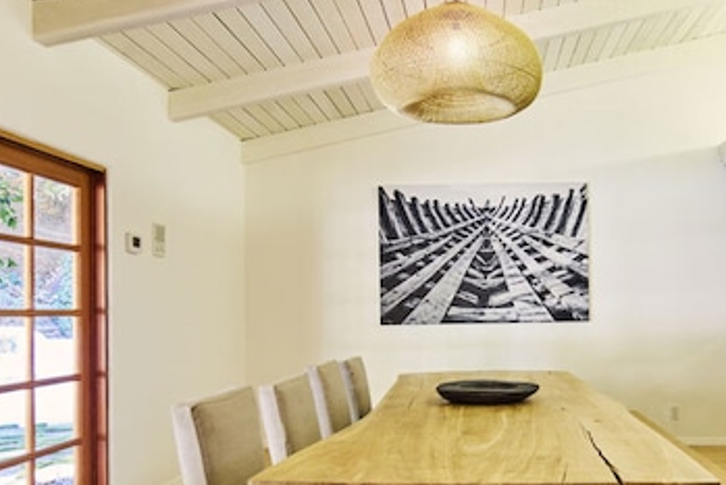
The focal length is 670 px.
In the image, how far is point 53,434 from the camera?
343cm

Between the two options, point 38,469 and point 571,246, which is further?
point 571,246

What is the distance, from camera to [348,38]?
13.1 feet

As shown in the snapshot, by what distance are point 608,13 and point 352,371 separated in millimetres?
2618

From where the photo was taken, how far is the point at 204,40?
3787 millimetres

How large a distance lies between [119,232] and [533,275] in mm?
2979

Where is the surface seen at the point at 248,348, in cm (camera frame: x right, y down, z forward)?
(-90, 87, 560)

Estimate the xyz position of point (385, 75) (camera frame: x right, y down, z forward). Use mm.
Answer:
(90, -579, 2375)

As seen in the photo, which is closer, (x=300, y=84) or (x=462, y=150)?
(x=300, y=84)

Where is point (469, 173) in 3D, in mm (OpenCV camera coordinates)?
(867, -547, 5331)

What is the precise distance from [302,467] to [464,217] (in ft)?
12.5

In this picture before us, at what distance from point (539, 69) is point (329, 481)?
1633 millimetres

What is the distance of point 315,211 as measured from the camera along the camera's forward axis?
18.2 ft

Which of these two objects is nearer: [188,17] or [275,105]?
[188,17]

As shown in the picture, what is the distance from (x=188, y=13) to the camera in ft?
10.2

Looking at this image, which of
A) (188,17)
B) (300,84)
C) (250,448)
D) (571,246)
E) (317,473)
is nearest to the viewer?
(317,473)

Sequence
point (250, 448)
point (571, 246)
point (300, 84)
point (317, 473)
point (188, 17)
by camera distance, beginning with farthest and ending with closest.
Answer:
1. point (571, 246)
2. point (300, 84)
3. point (188, 17)
4. point (250, 448)
5. point (317, 473)

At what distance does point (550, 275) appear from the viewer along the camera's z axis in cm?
514

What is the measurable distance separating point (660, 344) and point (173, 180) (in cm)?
375

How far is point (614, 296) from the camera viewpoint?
506 centimetres

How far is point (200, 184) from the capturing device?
489cm

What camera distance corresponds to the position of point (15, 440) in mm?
3185

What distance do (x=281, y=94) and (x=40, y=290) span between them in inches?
69.6
